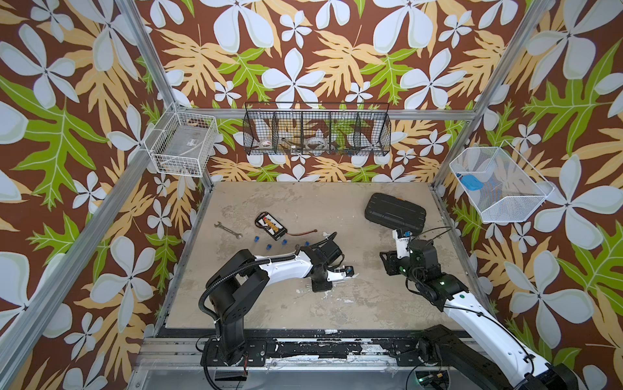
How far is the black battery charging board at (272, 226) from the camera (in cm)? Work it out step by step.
Actual size ≈ 14.6 cm
Opposite edges: (261, 214), (283, 237)
Size in pixels = √((283 − 261)² + (237 − 214)²) = 32 px
Focal length ≈ 240 px
Distance from the camera = focal length × actual size ÷ size in pixels = 240 × 14.6 ÷ 32 = 109.5 cm
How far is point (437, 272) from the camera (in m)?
0.622
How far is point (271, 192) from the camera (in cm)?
120.3
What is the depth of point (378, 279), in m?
0.918
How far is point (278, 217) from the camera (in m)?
1.097
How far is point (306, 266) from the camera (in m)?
0.625
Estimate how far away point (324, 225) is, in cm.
107.0
